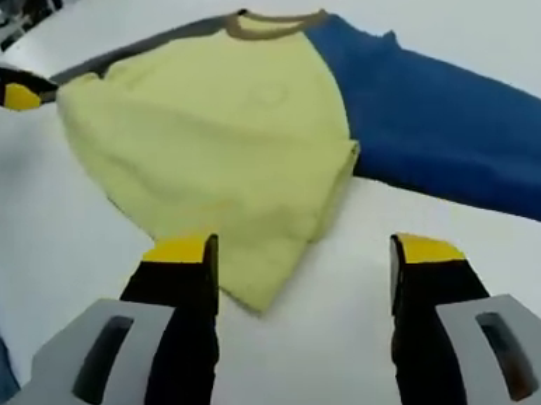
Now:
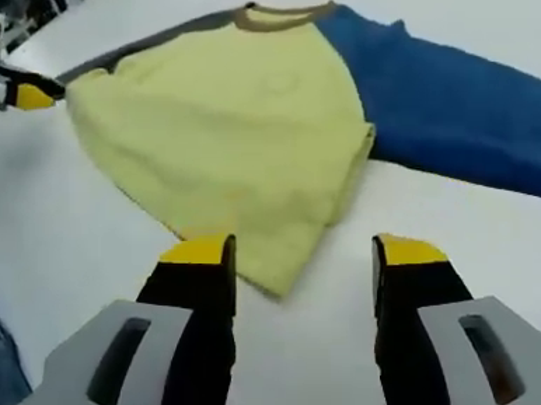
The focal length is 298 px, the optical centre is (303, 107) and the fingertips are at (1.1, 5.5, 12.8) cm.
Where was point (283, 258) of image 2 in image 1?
[264, 273]
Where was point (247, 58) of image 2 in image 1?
[237, 66]
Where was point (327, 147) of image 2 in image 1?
[312, 162]
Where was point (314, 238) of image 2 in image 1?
[296, 255]
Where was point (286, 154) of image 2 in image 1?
[271, 169]
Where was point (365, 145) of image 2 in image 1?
[349, 161]
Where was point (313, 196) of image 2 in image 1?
[296, 212]
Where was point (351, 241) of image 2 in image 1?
[335, 257]
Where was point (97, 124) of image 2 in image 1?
[88, 129]
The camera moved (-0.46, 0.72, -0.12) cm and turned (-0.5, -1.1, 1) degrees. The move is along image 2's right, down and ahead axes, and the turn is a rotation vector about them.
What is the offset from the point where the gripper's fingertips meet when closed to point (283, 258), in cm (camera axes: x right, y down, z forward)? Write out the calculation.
Match in image 1: (264, 273)
Lens distortion: too large to triangulate
Estimated depth ≈ 13.4 cm
Right of the camera ≈ -1.0 cm
Down from the camera ≈ 7.5 cm
From the fingertips = (right, down, depth) - fingertips = (-1.0, 7.5, 13.4) - (1.1, 5.5, 12.8) = (-2.1, 2.0, 0.6) cm
Between the fingers? no
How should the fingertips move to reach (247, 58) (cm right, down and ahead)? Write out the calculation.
Match in image 1: (237, 66)
Lens distortion: small
Corrected for the turn = (237, 66) rotated by (0.5, 1.1, -1) degrees = (242, 65)
Parallax in y = 65 - 58 = 7 px, too small to triangulate
Estimated depth ≈ 29.4 cm
Right of the camera ≈ -5.7 cm
Down from the camera ≈ -5.0 cm
From the fingertips = (right, down, depth) - fingertips = (-5.7, -5.0, 29.4) - (1.1, 5.5, 12.8) = (-6.8, -10.5, 16.6) cm
Between the fingers? no
